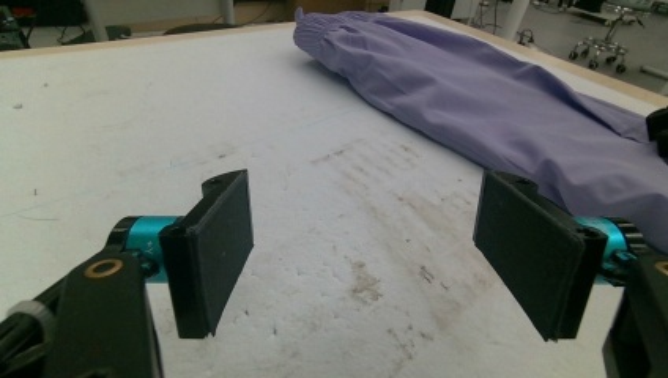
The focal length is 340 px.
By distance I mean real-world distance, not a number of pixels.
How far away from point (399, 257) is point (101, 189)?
16.0cm

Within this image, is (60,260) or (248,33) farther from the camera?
(248,33)

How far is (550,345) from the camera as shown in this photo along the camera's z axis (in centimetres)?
14.2

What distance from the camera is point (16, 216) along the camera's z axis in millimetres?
162

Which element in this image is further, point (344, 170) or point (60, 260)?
point (344, 170)

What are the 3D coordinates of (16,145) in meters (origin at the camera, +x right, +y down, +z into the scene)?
(-0.188, -0.026, 0.201)

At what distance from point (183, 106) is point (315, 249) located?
0.537 ft

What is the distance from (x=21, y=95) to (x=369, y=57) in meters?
0.26

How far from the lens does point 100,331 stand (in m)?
0.05

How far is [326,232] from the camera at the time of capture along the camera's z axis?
0.18m

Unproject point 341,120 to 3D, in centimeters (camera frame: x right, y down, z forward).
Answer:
(0.5, -5.3, 26.3)

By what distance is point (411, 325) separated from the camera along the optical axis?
142mm

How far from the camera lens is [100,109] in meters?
0.24

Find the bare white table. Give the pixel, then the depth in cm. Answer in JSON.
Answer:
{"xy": [238, 118], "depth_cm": 24.9}

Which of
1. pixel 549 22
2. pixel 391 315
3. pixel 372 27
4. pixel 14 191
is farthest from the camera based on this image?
pixel 549 22

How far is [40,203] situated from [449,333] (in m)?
0.20

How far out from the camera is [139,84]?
0.898 feet

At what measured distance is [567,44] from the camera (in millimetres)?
2926
